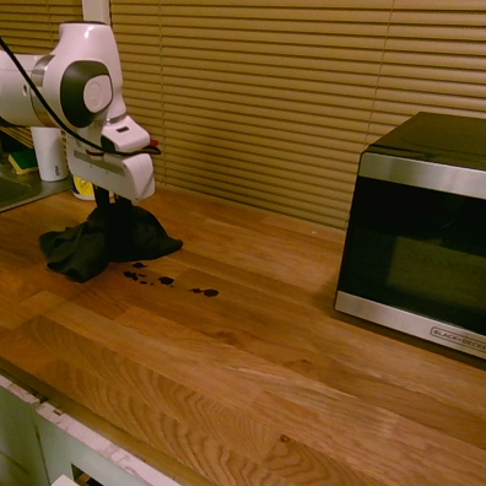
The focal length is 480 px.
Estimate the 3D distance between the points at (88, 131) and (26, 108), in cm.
11.1
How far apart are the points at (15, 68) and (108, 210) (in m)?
0.29
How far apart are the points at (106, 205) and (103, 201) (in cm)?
0.8
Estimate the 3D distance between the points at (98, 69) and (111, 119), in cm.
9.3
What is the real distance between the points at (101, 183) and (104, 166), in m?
0.04
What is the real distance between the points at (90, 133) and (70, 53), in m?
0.12
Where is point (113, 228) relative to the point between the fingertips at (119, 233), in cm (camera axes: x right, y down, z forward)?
-1.2, -1.0, 0.6
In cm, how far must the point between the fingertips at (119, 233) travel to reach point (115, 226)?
1.8
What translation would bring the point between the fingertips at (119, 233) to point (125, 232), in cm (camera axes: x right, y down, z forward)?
1.4, 0.1, -2.5
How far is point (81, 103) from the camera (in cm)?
63.1
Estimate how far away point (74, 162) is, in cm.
85.6
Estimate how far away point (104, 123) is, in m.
0.73
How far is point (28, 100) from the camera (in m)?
0.64
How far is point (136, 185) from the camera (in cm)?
74.3
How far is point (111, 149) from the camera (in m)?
0.73
